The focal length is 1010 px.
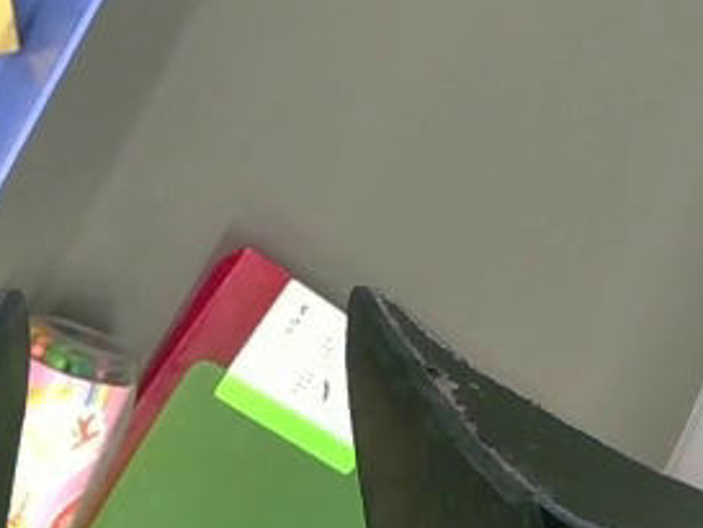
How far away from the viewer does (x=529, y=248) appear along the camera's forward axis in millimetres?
460

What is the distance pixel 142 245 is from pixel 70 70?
2.78 inches

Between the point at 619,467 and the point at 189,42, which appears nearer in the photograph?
the point at 619,467

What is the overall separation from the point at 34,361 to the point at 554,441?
0.847 ft

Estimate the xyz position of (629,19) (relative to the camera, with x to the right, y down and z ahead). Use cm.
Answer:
(12.4, -11.1, 46.7)

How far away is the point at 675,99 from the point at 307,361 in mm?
221

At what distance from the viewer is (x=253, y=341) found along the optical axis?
1.275 feet

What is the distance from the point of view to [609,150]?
47.3cm

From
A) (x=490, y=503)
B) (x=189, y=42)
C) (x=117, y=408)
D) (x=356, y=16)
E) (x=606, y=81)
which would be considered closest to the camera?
(x=490, y=503)

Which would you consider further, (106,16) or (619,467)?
(106,16)

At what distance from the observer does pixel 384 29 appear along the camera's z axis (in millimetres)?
408

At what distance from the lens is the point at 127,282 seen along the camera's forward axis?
37.3 centimetres

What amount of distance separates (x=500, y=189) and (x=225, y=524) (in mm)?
181

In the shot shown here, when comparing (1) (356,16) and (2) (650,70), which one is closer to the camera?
(1) (356,16)

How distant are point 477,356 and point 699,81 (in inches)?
6.71

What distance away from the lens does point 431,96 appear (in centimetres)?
42.3

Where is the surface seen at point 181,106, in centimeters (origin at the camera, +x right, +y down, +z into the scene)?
(-6.4, -5.9, 37.2)

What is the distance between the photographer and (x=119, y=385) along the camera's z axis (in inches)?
13.10

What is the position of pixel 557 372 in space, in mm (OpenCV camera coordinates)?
(91, 48, 478)

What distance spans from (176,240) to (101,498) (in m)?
0.099

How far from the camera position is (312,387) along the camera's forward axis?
40.4cm

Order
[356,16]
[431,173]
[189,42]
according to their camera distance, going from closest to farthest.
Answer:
[189,42] < [356,16] < [431,173]

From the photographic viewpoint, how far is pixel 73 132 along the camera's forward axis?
1.161ft
